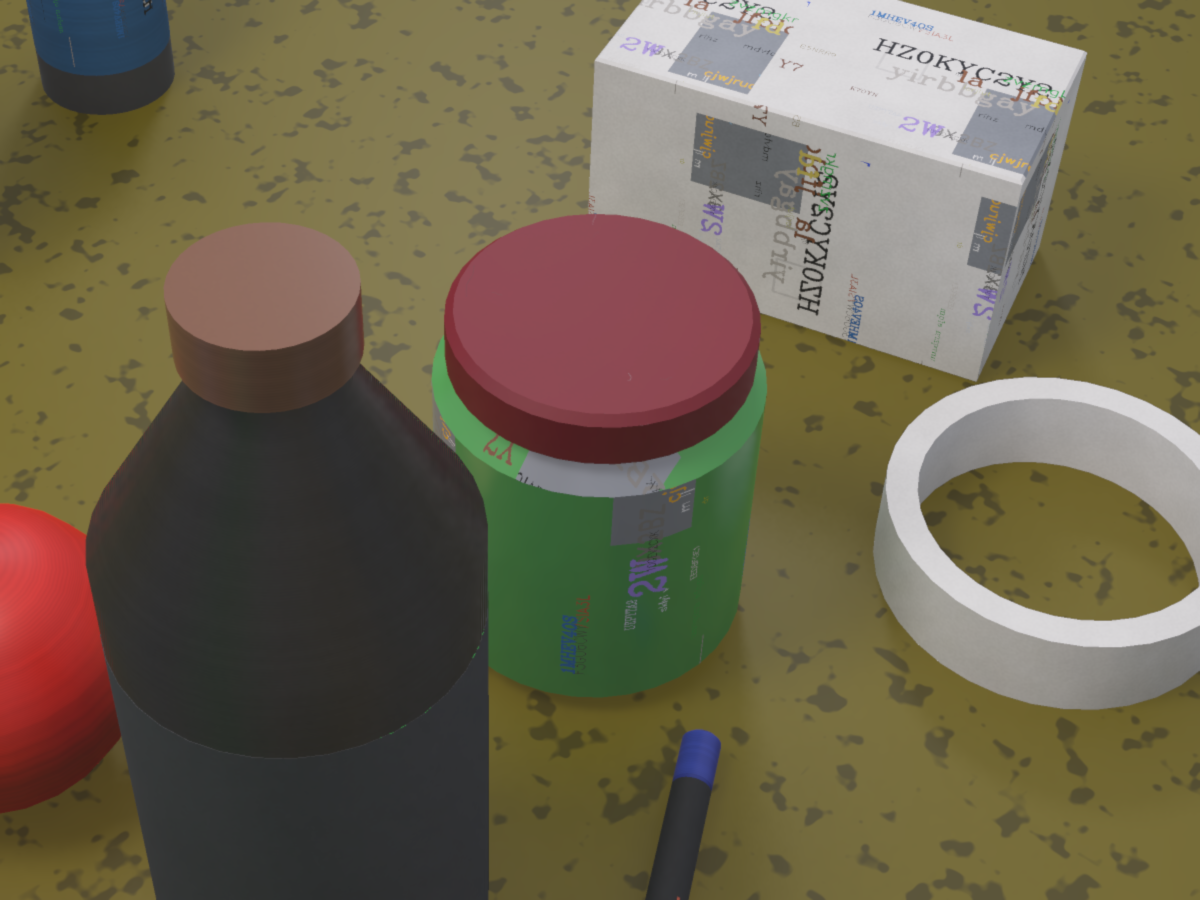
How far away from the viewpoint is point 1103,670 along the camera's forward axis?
48.9 cm

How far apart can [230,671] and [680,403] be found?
134 mm

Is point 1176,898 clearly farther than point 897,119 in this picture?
No

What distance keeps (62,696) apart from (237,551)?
12.6 cm

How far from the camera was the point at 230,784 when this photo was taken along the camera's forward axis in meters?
0.353

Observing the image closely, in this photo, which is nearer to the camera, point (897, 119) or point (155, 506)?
point (155, 506)

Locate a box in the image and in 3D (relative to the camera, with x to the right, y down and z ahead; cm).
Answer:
(842, 159), at (6.5, -7.7, 54.8)

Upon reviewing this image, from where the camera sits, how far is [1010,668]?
49.5 centimetres

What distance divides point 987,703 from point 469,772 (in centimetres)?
16.6

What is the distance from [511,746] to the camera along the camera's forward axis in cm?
48.6

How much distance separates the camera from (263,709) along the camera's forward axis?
1.103ft

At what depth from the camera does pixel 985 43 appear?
0.572 m

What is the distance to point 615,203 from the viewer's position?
0.591 meters

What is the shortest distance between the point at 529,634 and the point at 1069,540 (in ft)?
0.504

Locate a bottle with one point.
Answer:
(294,601)

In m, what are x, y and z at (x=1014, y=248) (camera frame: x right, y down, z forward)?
(0.113, -0.055, 0.560)

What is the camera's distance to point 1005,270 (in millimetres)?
557

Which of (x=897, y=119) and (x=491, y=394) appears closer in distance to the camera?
(x=491, y=394)

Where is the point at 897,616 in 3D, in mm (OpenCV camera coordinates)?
(75, 42, 517)
